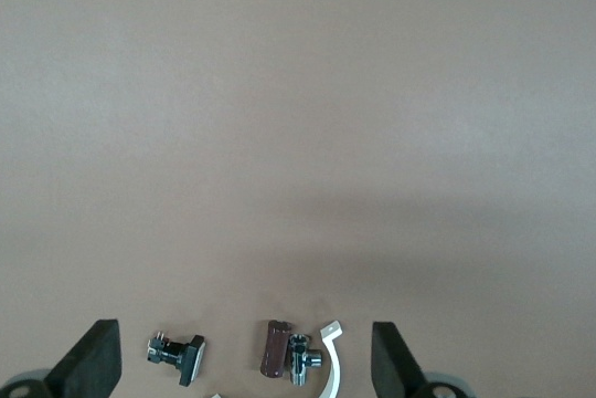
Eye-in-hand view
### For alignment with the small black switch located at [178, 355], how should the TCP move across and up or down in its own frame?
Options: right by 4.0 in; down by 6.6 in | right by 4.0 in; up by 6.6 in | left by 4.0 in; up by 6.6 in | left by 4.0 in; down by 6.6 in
left by 4.0 in; down by 6.6 in

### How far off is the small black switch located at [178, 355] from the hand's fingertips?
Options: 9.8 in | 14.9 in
14.9 in

